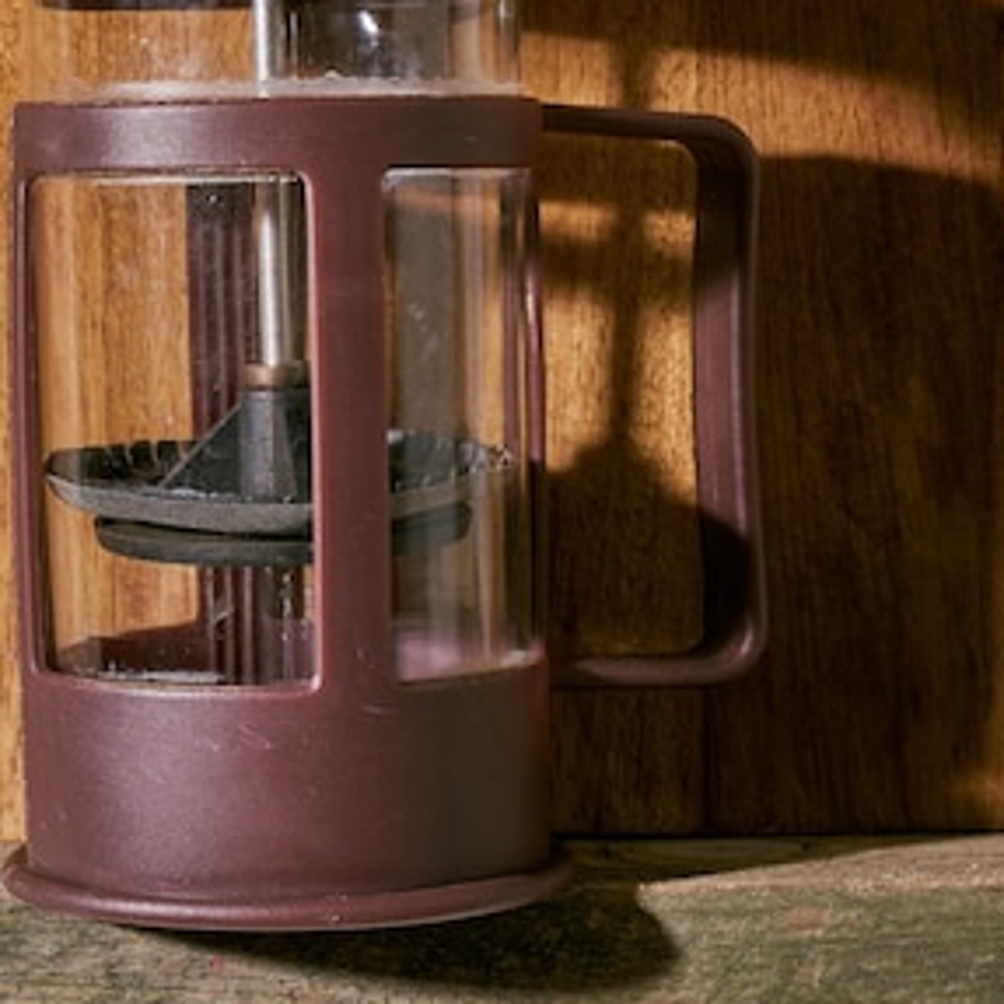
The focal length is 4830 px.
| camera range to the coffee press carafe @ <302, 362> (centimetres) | 76 |
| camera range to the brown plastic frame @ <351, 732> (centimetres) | 74 |
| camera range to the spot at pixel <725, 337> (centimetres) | 78 |
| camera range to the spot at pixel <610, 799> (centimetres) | 83 |
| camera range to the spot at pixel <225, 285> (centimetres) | 76 |
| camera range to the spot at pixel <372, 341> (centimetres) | 74 |
